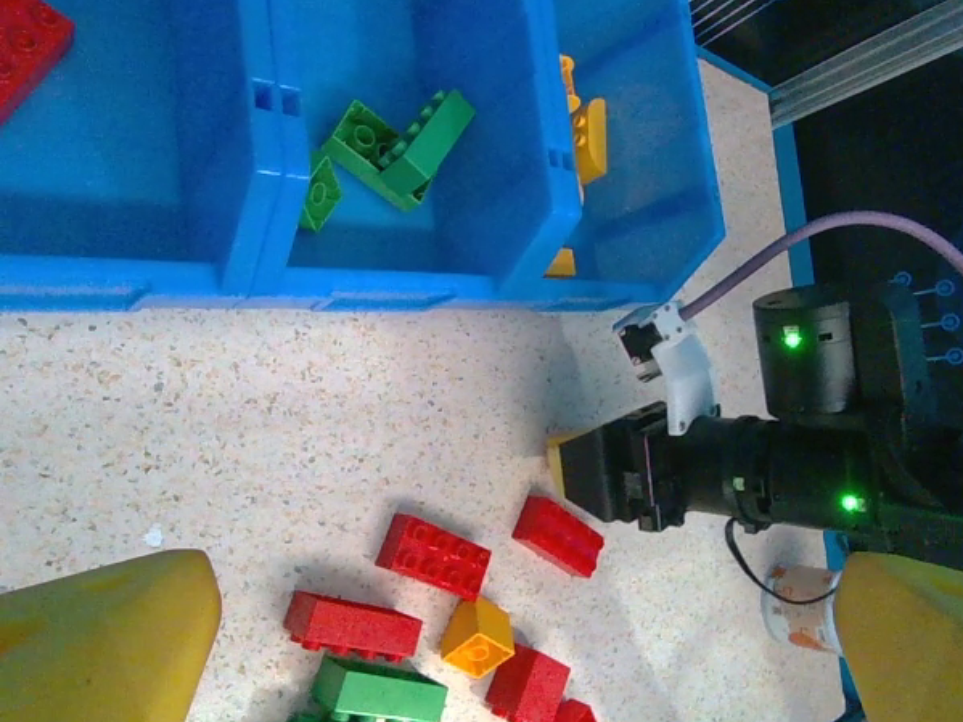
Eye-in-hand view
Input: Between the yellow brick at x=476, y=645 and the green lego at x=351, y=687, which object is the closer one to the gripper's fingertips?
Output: the green lego
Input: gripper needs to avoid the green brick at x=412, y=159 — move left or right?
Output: right
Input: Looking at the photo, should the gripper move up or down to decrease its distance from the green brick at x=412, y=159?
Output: up
